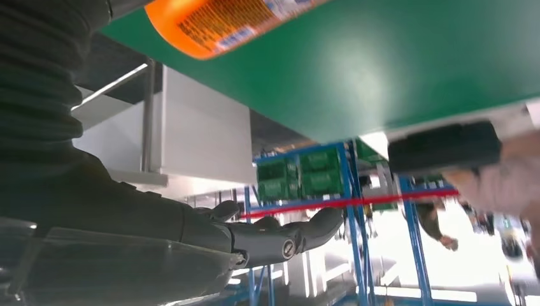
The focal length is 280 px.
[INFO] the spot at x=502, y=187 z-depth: 1.02 m
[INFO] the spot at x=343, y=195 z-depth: 2.38 m
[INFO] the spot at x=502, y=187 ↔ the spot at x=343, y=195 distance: 1.39 m
